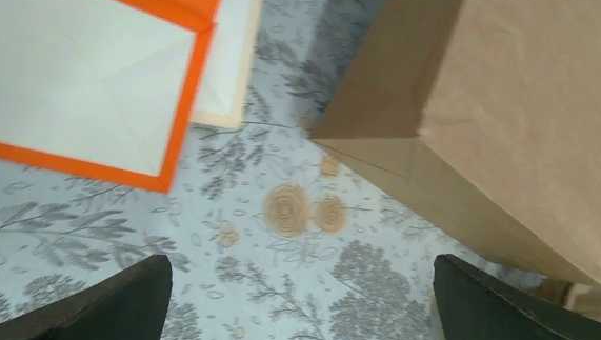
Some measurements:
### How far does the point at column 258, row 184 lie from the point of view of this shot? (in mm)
326 millimetres.

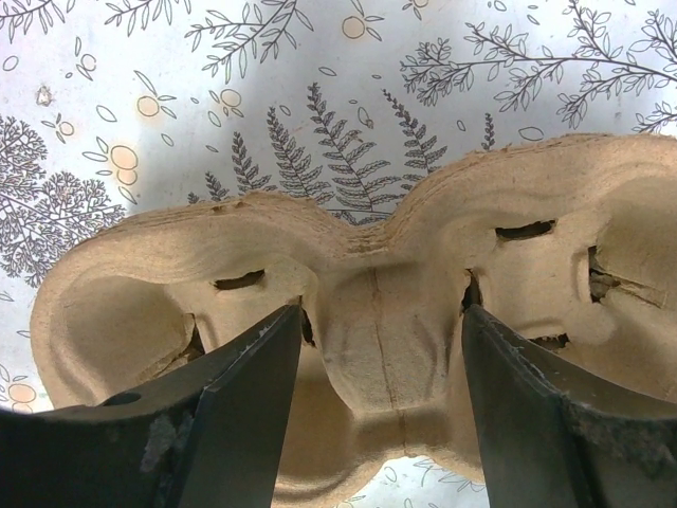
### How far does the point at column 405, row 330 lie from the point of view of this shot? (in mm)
129 millimetres.

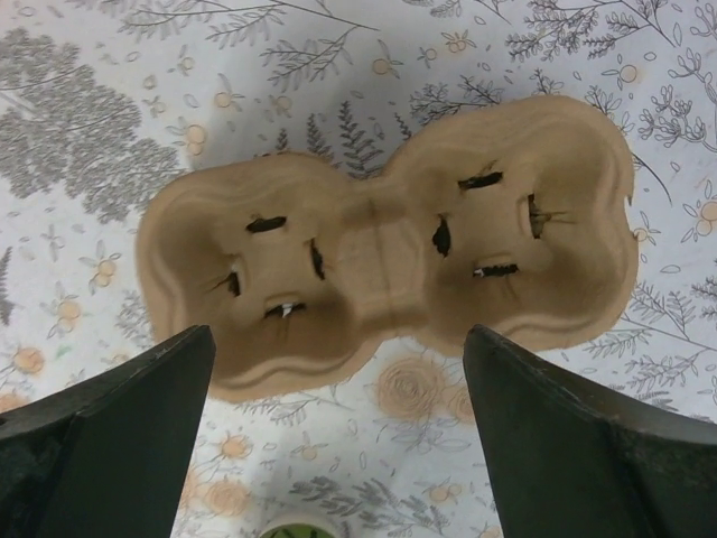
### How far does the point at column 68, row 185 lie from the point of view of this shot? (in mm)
271 millimetres.

